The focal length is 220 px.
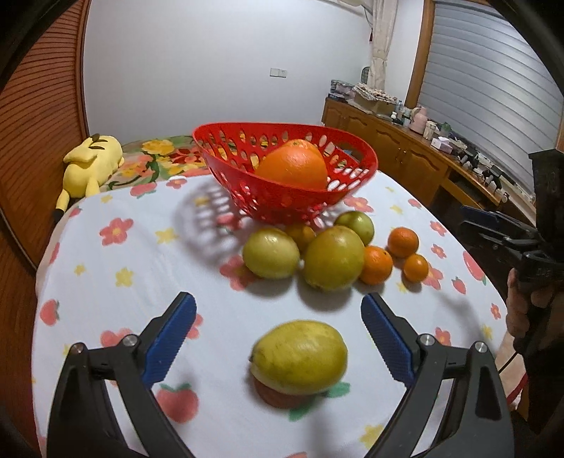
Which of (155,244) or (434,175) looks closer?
(155,244)

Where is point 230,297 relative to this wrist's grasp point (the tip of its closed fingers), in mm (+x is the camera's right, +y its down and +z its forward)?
(-48, 26, 68)

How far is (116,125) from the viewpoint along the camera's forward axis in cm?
140.1

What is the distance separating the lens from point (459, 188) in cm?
98.5

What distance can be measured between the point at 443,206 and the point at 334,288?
5.491 feet

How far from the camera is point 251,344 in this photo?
0.552 ft

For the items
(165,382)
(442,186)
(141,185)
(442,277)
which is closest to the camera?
(165,382)

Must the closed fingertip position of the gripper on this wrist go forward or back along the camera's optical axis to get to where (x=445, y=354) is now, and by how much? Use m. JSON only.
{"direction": "back", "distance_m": 0.078}

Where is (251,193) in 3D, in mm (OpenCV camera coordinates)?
(-29, -40, 214)

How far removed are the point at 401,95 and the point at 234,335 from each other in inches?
91.44

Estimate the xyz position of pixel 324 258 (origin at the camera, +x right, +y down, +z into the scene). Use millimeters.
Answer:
(40, 22, 192)

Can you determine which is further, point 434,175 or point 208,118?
point 208,118

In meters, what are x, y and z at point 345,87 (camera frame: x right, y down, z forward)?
(0.648, -1.457, 1.730)

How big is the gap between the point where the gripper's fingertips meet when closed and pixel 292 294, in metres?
0.087

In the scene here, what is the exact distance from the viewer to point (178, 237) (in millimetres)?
243

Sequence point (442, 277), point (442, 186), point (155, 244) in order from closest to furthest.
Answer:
point (155, 244), point (442, 277), point (442, 186)

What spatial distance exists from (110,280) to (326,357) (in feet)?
0.735

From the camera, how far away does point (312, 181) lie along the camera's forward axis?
9.16 inches

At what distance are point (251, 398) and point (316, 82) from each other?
97.85 inches

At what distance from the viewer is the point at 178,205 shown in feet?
0.941

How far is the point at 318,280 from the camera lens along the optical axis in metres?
0.195

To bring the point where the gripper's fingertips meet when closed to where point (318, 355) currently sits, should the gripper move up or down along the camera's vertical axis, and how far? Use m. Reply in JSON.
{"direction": "down", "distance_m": 0.041}

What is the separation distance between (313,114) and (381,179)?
2075 mm

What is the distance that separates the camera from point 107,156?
68.3cm

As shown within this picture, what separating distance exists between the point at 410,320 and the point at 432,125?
1.780 metres

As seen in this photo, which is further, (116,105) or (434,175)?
(116,105)

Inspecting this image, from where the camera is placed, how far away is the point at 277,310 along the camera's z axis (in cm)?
19.7
